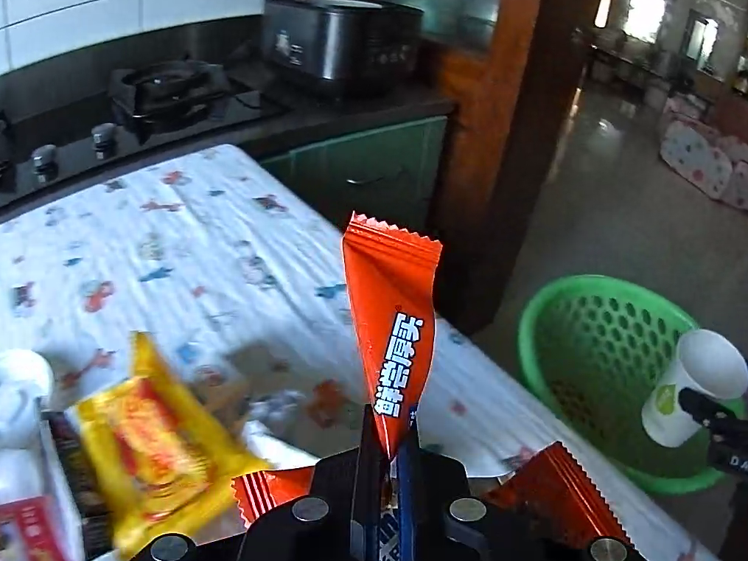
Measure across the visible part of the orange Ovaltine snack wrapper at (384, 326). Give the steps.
Actual size ≈ 5.4 cm
Endpoints: (376, 429), (393, 224)
Apparent size = √((393 - 376)² + (429 - 224)²) = 206 px
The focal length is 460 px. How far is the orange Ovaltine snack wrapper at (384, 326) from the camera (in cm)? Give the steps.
Distance from the camera = focal length · actual size / apparent size = 460 · 5.4 / 206 = 12.1 cm
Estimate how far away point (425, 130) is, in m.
0.905
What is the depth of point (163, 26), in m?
0.834
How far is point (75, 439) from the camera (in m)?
0.200
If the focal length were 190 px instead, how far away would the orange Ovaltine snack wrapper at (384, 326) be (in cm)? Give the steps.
Distance from the camera = focal length · actual size / apparent size = 190 · 5.4 / 206 = 5.0 cm
